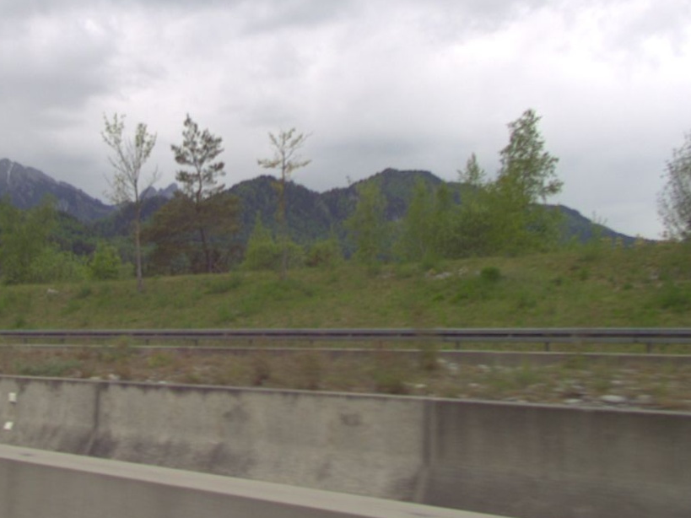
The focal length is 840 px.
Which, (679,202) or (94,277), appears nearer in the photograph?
(679,202)

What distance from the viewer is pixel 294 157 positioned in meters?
32.8

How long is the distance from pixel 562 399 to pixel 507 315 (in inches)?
790

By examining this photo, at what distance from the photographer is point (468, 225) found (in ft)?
117

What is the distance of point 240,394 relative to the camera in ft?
23.7

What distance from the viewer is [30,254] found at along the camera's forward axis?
160ft

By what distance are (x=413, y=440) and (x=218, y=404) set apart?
6.02ft

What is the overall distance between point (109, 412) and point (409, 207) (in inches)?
1109

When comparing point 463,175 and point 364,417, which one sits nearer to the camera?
point 364,417

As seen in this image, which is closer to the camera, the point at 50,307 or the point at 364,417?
the point at 364,417

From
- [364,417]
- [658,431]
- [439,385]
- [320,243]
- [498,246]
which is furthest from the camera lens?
[320,243]

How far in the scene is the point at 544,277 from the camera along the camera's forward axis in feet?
93.8

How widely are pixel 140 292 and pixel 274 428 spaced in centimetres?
3010

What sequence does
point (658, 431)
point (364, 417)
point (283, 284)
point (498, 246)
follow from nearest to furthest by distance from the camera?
1. point (658, 431)
2. point (364, 417)
3. point (283, 284)
4. point (498, 246)

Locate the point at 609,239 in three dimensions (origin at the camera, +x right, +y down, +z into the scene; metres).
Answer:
(9.15, -0.62, 33.09)

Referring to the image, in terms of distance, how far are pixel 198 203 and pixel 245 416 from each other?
35453mm

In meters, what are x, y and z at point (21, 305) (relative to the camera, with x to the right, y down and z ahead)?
(-15.60, 2.12, 38.73)

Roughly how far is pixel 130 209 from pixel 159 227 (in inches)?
205

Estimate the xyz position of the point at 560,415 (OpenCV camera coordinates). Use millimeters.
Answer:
(1386, 1017, 5995)

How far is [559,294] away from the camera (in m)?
27.2

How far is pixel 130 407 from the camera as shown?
7.84 meters

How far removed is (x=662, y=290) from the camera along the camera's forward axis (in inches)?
980

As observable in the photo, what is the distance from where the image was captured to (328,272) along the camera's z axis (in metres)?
34.1
